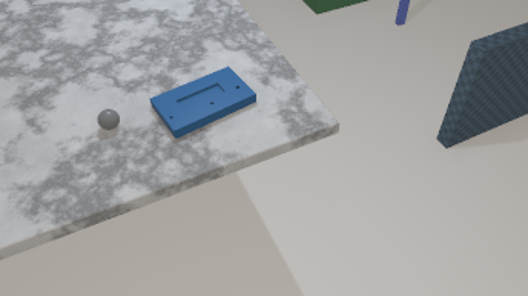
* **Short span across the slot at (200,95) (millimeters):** 32
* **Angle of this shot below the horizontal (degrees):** 48
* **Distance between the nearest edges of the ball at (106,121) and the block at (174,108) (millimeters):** 66
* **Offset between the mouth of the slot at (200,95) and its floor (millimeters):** 6
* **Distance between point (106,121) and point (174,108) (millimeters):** 124
